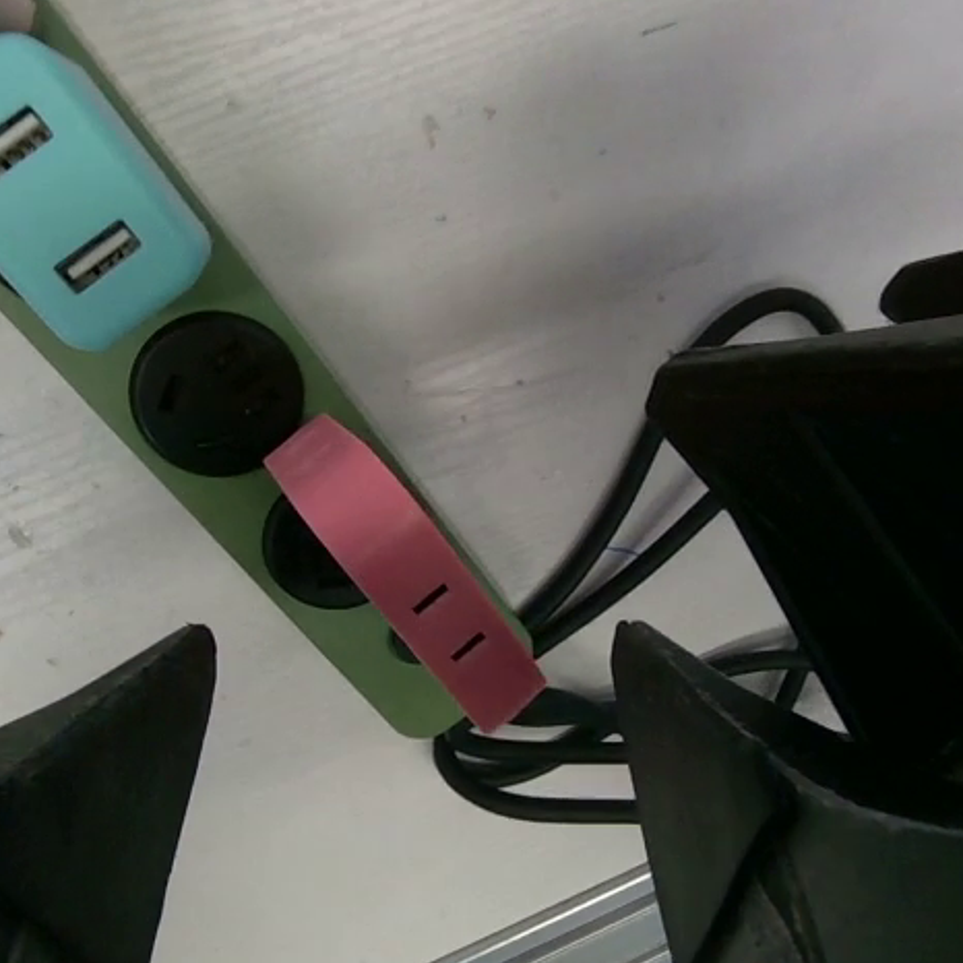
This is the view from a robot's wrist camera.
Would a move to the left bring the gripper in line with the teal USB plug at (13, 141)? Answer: Yes.
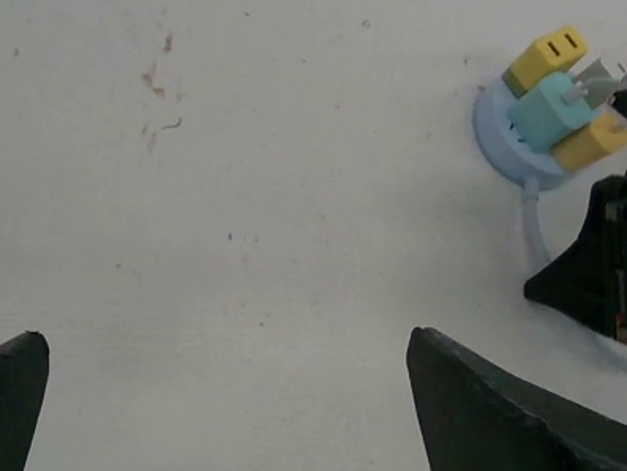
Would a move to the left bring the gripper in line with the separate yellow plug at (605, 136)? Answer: No.
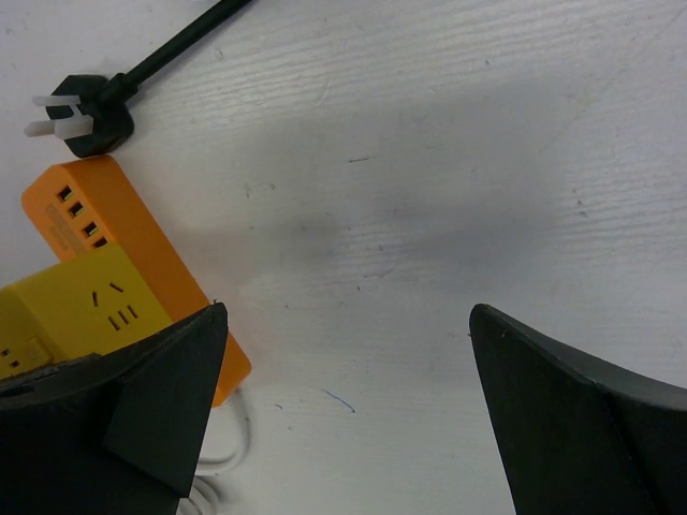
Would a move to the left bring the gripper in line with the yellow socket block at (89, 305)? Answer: Yes.
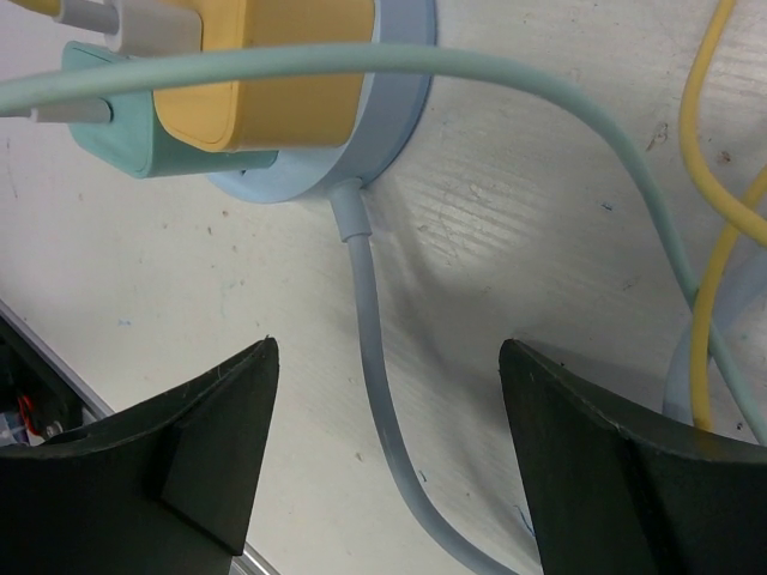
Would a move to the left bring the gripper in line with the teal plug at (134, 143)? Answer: Yes.
